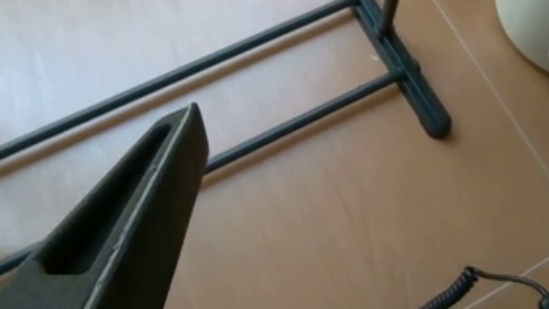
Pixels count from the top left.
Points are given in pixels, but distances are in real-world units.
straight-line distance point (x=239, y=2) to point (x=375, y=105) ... 346mm
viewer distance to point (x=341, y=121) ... 922mm
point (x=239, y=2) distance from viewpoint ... 1029mm
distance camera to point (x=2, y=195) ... 943mm
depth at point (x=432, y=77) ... 931mm
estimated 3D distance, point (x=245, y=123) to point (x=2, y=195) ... 421mm
